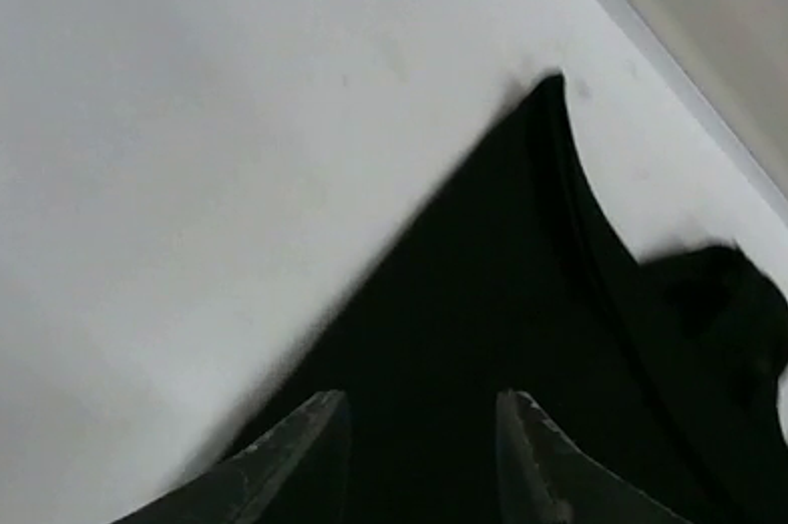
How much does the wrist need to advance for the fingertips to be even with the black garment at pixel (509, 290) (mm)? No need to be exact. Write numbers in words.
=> One hundred thirty millimetres
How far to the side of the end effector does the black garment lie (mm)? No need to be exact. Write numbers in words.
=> Thirty-two millimetres right
